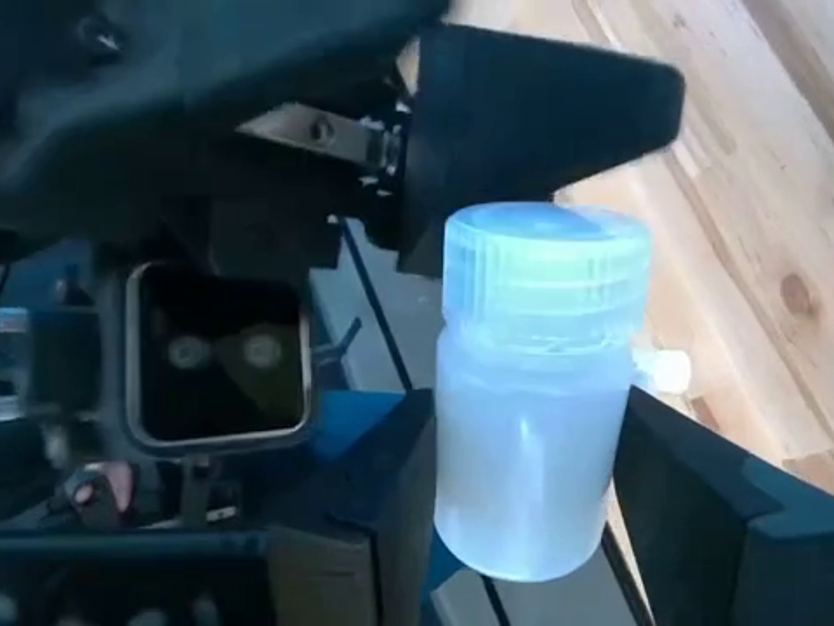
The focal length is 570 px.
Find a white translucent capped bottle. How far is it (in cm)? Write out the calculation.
Location: (536, 383)
Edge pixels: (437, 386), (626, 398)
Size in pixels = √((626 − 437)² + (398 − 386)²) = 189 px
True size ≈ 3.2 cm
Distance = focal length × true size ÷ size in pixels = 570 × 3.2 ÷ 189 = 9.7 cm
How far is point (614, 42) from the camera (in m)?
0.445
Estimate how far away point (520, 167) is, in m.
0.121
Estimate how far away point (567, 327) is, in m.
0.086
